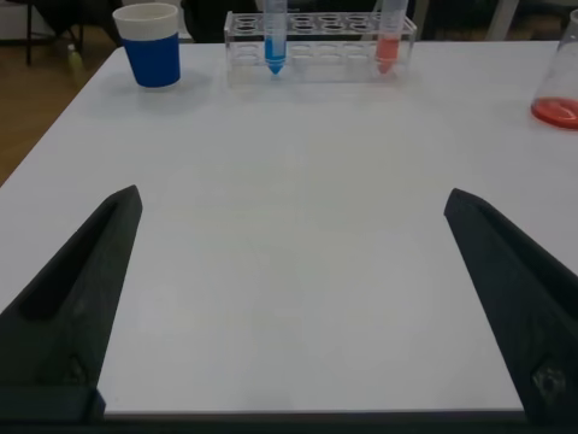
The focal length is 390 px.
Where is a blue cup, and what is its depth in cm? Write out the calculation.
Position in the image: (147, 22)
Edges: (124, 46), (178, 44)
Apparent size = sqrt((178 - 124)**2 + (46 - 44)**2) = 54 px
Actual size ~ 6.4 cm
Distance from the camera = focal length * actual size / apparent size = 390 * 6.4 / 54 = 46.2 cm
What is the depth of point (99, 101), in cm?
48.2
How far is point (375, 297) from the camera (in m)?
0.268
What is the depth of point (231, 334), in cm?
24.8
